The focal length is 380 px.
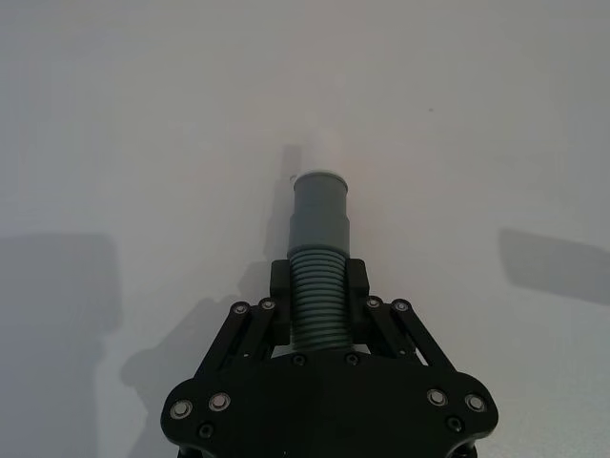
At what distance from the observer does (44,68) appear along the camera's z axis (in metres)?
0.211

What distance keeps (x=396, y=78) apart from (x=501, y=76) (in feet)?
0.203

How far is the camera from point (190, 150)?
19.4cm

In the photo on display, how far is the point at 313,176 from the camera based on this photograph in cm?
17.2

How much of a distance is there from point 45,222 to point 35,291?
34 millimetres

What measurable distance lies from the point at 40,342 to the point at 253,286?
0.087 meters

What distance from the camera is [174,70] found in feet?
0.699

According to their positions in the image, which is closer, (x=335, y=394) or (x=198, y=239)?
(x=335, y=394)

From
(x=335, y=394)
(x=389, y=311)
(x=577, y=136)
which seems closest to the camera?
(x=335, y=394)

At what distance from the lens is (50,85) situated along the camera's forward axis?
0.679 ft

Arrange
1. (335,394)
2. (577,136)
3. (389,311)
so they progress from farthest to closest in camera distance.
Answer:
(577,136) → (389,311) → (335,394)

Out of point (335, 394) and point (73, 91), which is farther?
point (73, 91)

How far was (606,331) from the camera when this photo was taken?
15.4cm

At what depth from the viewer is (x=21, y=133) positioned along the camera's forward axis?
0.631ft

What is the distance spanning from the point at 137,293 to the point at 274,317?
6.3 centimetres

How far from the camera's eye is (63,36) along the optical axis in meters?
0.223

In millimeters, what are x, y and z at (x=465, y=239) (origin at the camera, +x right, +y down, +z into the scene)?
(75, 4, 173)

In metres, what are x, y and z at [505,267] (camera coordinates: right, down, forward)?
(0.090, 0.017, 0.166)

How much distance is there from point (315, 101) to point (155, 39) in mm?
105

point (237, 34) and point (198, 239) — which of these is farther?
point (237, 34)

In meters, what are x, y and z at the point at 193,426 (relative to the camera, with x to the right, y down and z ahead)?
(-0.027, 0.048, 0.091)

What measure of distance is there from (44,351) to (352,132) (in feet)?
0.565

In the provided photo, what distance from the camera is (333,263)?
153 millimetres
